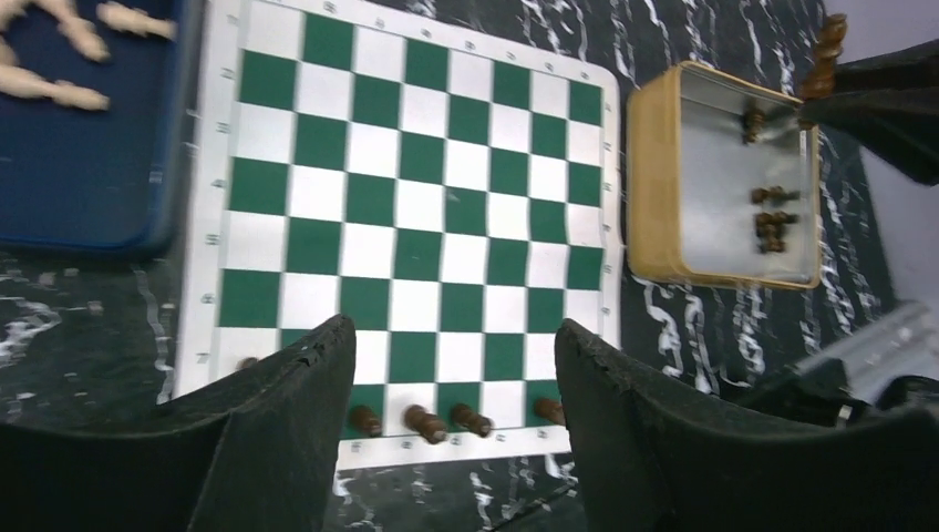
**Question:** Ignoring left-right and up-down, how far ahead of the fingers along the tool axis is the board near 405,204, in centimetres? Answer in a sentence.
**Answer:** The forward offset of the board near 405,204 from the gripper's fingertips along the gripper's axis is 18.0 centimetres.

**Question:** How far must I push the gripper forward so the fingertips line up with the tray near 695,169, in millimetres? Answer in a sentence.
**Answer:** To be level with the tray near 695,169, the gripper must still advance 292 millimetres.

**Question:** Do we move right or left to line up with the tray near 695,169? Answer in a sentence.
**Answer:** With respect to the fingers, the tray near 695,169 is located on the right.

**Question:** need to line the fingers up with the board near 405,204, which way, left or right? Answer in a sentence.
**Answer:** For alignment with the board near 405,204, the direction of travel is left.

